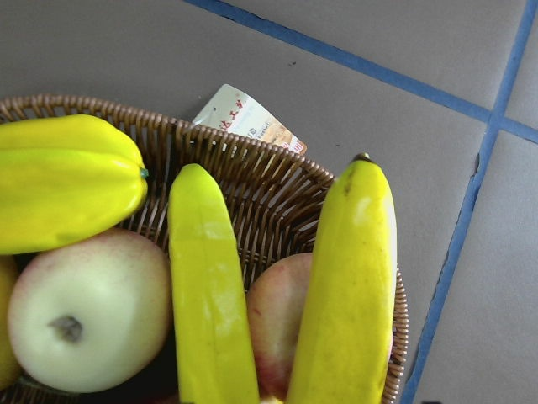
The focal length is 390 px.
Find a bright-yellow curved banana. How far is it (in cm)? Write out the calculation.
Location: (342, 353)
Edges: (311, 276), (394, 291)
Span in pixels = sqrt((394 - 311)**2 + (291 - 276)**2) = 84 px
Real span ~ 3.5 cm
Depth = focal length * real span / span in pixels = 390 * 3.5 / 84 = 16.2 cm
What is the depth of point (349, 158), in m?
0.274
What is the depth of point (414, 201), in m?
0.281
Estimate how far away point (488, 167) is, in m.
0.290
